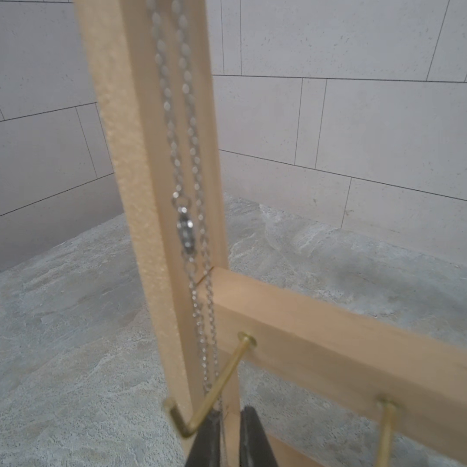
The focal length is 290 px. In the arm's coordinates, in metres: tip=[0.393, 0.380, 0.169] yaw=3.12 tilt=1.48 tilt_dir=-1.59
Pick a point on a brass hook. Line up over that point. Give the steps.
Brass hook: pixel (187, 428)
Going straight down, the gripper lands at: (229, 420)
Offset right in the picture ≈ -0.011 m
Offset up in the picture ≈ -0.010 m
Picture right, in the arm's axes = (cos(yaw), sin(yaw)) = (cos(3.12), sin(3.12)) = (-1.000, 0.022)
Picture up, in the arm's axes = (-sin(yaw), cos(yaw)) = (-0.022, -1.000)
Move = offset right × picture right + offset up × picture up = -0.011 × (-1.000, 0.022) + (-0.010) × (-0.022, -1.000) = (0.011, 0.010) m
Goal = tip + move = (0.393, 0.380) + (0.011, 0.010) = (0.404, 0.390) m
Distance to move = √(0.011² + 0.010²) = 0.015 m
Lined up before the move (within 0.02 m)? 0.015 < 0.02, so yes
